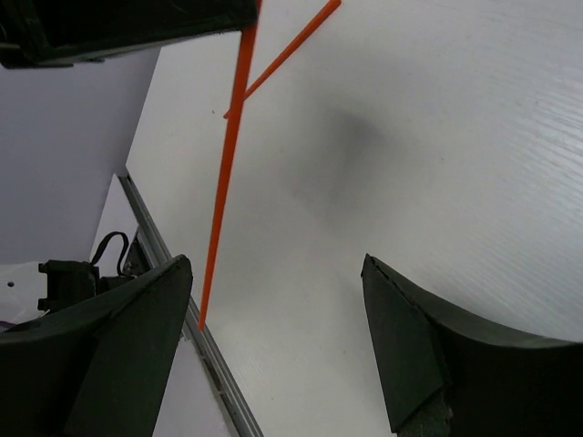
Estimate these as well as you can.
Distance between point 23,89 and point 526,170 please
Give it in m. 0.709 m.
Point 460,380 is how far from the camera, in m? 0.064 m.
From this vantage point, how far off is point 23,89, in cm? 57.5 cm.
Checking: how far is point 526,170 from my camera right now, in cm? 19.7 cm.
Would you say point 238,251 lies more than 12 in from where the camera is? Yes.
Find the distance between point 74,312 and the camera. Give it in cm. 8.6 cm.
